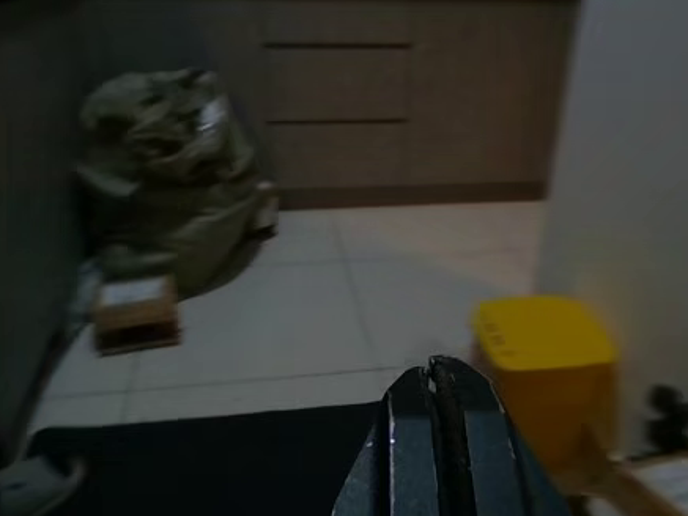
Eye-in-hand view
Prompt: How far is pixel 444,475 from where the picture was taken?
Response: 0.075 metres

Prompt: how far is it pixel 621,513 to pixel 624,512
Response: 0.004 metres

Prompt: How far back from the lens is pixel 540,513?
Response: 0.072 metres

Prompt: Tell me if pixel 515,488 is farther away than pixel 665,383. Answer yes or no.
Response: no

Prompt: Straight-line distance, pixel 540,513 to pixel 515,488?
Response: 0.004 metres

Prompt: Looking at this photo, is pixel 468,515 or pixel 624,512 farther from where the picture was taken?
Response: pixel 624,512

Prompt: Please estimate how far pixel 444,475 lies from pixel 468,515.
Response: 0.006 metres

